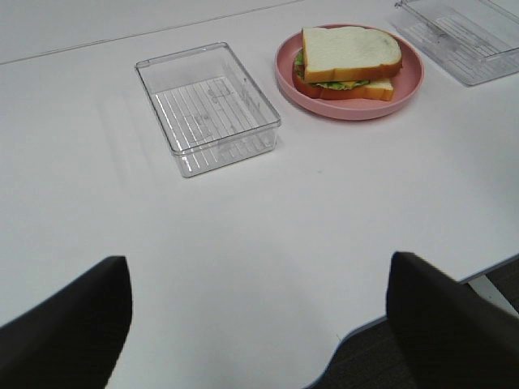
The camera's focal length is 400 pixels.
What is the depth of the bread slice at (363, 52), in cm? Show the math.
Real size ~ 13.1 cm
Edge pixels: (304, 55), (400, 51)
Apparent size = sqrt((400 - 304)**2 + (55 - 51)**2) = 96 px
Depth = focal length * real size / apparent size = 400 * 13.1 / 96 = 54.6 cm
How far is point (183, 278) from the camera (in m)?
0.387
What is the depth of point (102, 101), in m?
0.565
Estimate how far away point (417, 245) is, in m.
0.411
